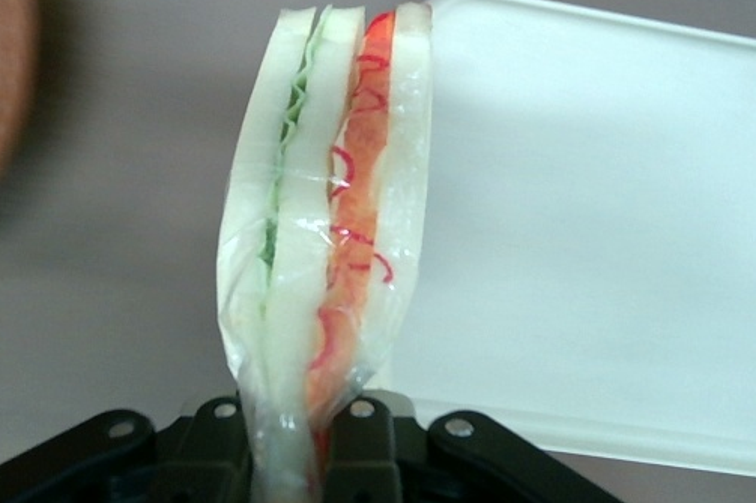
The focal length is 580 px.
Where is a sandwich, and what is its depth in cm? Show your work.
Pixel: (320, 230)
Edges: (219, 255), (416, 275)
Apparent span = sqrt((416 - 219)**2 + (275 - 255)**2) = 198 px
True span ~ 4.6 cm
Distance = focal length * true span / apparent span = 580 * 4.6 / 198 = 13.5 cm
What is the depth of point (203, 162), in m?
0.320
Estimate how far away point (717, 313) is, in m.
0.350
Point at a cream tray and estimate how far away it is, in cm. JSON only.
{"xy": [621, 230], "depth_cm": 33.2}
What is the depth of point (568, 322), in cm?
35.1
